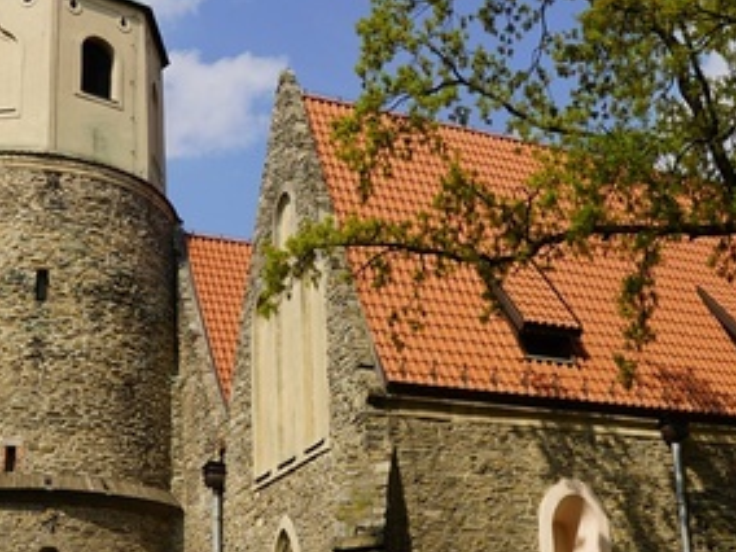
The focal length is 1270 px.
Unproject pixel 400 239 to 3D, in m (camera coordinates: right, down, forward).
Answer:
(0.35, -0.39, 13.89)

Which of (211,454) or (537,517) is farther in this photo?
(211,454)

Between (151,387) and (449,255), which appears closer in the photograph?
(449,255)

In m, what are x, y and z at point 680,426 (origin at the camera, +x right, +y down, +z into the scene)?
(4.41, 2.13, 18.02)

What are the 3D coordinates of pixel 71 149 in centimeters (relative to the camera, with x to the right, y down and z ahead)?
(-534, -227, 2290)

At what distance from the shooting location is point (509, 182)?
2111cm

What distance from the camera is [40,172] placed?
22.5 m

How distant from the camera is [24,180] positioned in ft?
73.3

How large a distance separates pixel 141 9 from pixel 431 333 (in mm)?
11191

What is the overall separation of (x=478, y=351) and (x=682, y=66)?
5.57 metres

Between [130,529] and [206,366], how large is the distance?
3.10 m

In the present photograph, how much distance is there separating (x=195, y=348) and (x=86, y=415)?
2380mm

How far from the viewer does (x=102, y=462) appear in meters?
21.3

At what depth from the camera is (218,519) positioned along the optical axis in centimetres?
2047

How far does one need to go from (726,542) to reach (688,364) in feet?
9.42

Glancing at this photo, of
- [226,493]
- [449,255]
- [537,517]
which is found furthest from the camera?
[226,493]

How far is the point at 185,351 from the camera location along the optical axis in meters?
23.2

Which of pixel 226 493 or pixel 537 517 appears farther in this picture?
pixel 226 493

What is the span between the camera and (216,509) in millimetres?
20539

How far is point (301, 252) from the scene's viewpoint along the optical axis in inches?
536

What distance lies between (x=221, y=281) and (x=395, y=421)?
330 inches

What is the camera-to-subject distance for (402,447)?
1619 centimetres

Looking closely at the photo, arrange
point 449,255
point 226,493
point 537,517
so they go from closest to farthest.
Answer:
1. point 449,255
2. point 537,517
3. point 226,493
